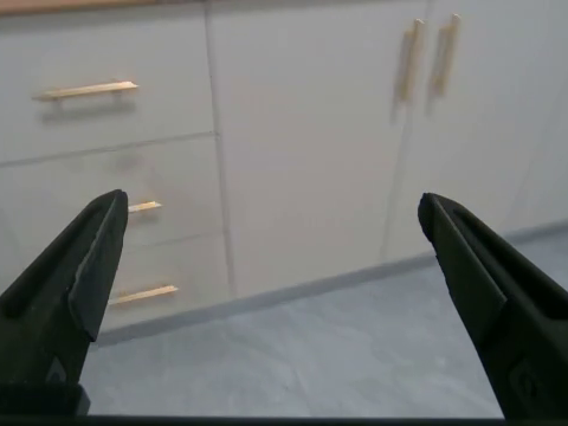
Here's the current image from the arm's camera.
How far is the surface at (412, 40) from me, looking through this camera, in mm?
720 mm
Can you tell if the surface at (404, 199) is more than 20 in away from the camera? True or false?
true
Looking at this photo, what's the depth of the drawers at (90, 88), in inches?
21.8 in
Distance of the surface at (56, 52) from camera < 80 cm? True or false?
true
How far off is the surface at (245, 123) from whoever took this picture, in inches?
27.3 in
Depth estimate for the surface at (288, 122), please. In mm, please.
726 mm
